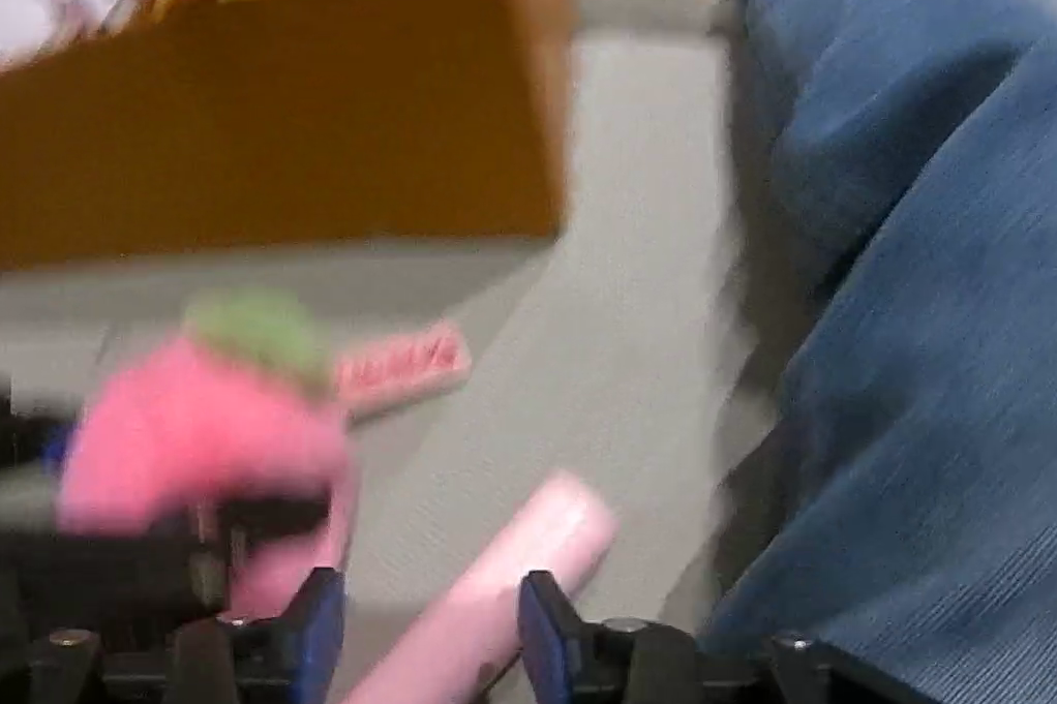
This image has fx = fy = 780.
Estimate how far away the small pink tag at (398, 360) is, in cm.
27.9
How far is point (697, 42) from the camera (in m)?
0.316
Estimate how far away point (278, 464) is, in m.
0.187
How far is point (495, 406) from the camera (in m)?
0.248
